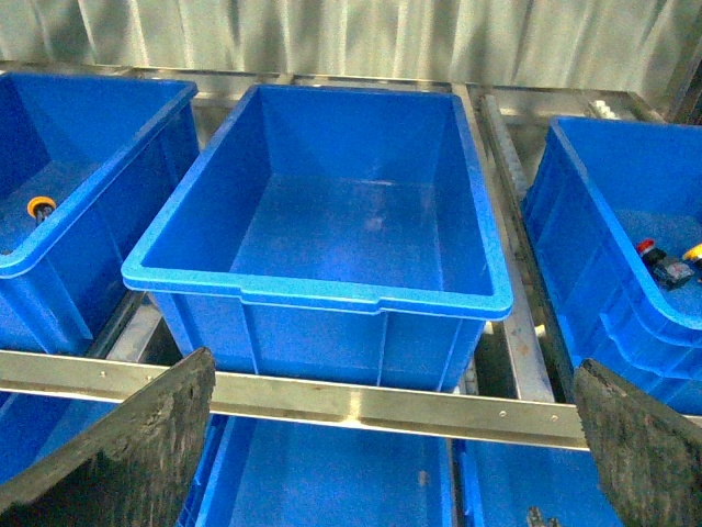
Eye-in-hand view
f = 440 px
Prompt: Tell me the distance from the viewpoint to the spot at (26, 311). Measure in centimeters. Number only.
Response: 44.0

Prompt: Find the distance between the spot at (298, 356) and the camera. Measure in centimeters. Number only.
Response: 45.9

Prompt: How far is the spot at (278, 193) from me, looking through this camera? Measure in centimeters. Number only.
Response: 79.8

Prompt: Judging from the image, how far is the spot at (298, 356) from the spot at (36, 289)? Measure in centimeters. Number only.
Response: 26.8

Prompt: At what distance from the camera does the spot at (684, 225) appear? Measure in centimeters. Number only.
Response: 73.8

